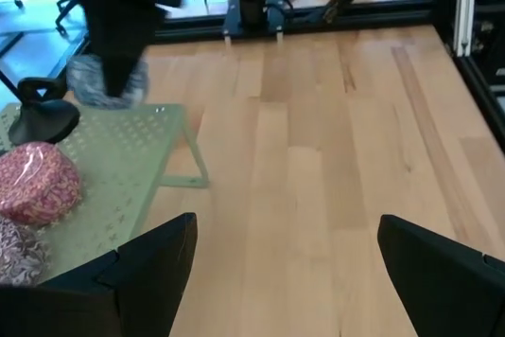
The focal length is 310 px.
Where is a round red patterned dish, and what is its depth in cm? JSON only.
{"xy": [29, 185], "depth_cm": 21.9}
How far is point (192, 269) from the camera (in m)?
0.353
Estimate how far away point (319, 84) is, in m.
0.527
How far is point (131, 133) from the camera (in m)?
0.300
